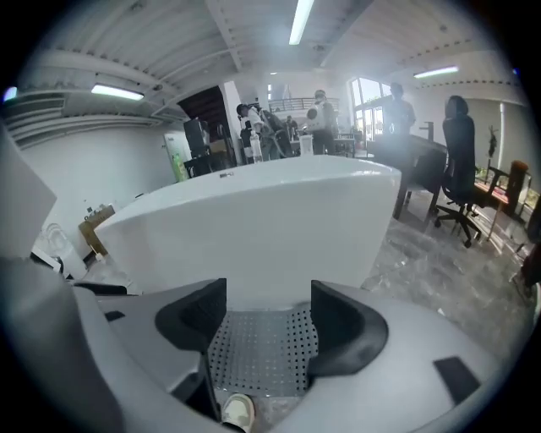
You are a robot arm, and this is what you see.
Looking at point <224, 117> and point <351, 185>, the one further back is point <224, 117>.
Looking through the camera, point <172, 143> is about 3.574 metres away.
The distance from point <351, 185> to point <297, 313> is 0.551 metres.
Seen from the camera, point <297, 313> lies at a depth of 0.483 metres.
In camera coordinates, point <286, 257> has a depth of 0.372 metres.
